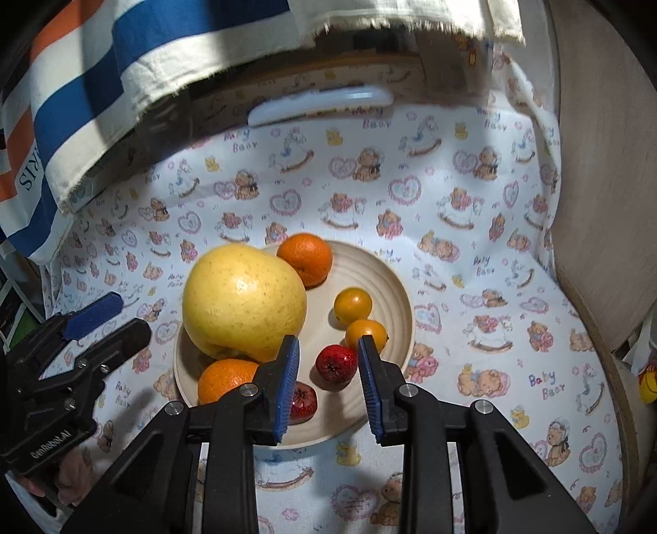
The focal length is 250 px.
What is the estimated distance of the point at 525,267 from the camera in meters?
0.242

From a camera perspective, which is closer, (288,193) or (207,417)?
(207,417)

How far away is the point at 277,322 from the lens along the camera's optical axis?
0.452 feet

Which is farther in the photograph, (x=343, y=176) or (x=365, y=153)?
(x=343, y=176)

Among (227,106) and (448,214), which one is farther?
(227,106)

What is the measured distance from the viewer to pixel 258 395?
0.075m

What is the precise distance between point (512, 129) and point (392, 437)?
297 mm

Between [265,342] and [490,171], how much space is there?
0.265 m

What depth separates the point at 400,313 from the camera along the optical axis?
0.184 meters

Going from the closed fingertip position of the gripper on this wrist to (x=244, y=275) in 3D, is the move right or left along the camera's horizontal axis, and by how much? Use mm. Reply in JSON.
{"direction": "left", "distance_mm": 48}

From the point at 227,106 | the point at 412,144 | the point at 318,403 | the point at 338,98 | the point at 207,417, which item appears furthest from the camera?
the point at 227,106

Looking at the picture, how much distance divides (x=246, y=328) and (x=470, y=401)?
0.524 feet

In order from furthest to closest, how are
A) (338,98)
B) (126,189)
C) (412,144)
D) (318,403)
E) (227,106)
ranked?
(227,106)
(126,189)
(412,144)
(338,98)
(318,403)

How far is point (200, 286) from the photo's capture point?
0.133 meters

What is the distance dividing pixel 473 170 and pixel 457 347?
0.584 ft

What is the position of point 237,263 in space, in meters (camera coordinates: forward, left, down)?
(0.138, 0.052, -0.008)

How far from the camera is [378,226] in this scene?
10.88 inches

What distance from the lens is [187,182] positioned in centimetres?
24.2

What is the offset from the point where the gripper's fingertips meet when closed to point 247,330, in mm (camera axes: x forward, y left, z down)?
(0, 45, -8)

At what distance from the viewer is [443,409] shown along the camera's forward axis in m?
0.068

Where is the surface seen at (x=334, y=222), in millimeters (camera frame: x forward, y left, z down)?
(281, -6, -61)

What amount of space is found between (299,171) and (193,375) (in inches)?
8.45

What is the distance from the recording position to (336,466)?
0.124m

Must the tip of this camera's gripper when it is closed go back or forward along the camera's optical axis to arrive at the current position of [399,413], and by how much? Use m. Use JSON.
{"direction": "back", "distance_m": 0.062}

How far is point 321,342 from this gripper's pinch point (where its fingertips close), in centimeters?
6.2

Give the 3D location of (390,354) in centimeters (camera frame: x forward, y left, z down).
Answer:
(16.6, -4.3, 5.4)
